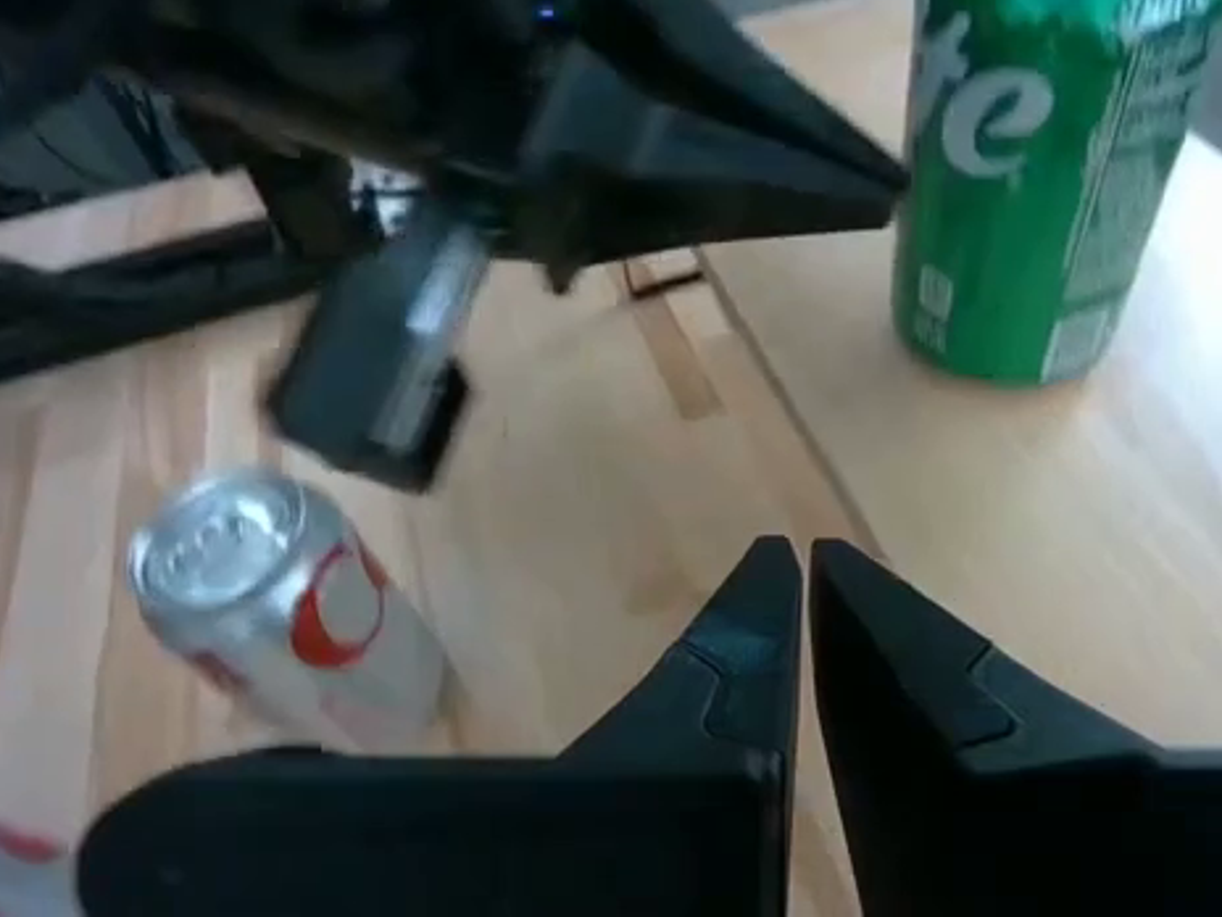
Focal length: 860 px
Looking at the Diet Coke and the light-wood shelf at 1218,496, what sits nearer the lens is the light-wood shelf.
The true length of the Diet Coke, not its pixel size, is 12.6 cm.
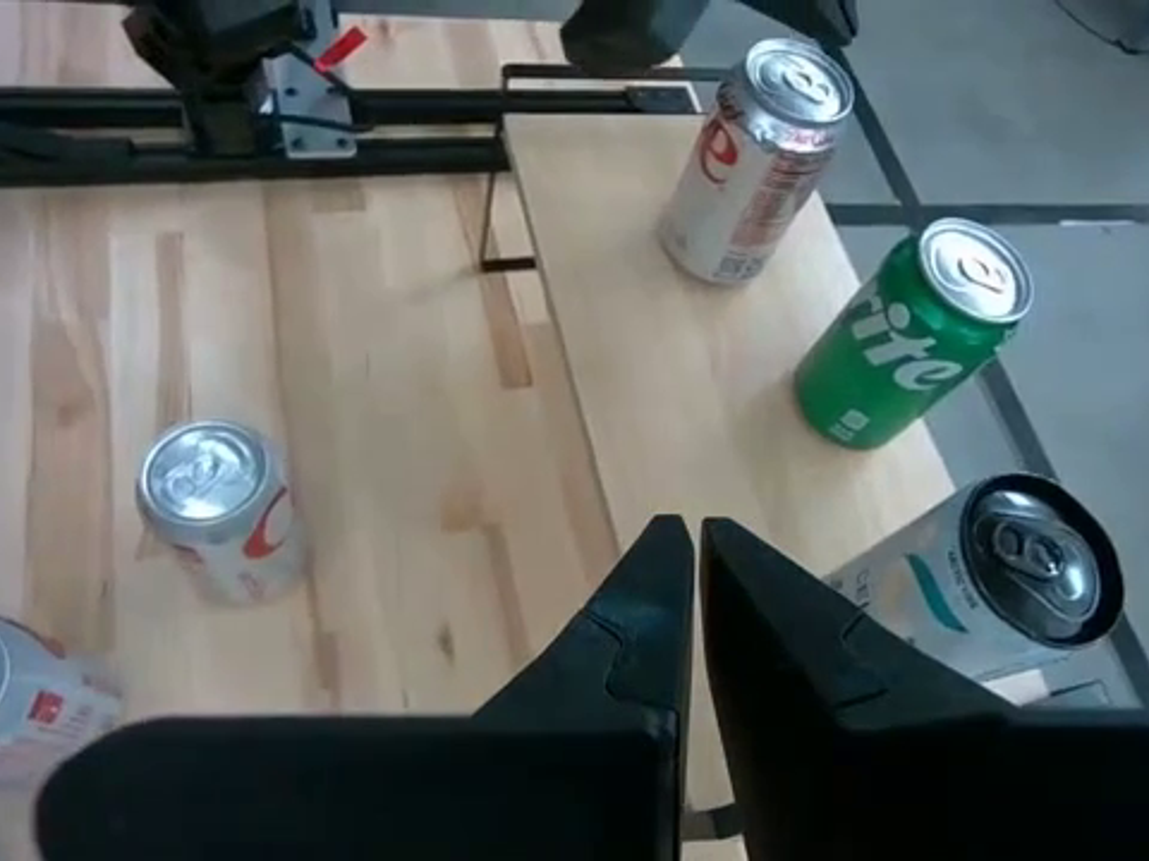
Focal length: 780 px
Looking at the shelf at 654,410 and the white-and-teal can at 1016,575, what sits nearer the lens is the white-and-teal can.
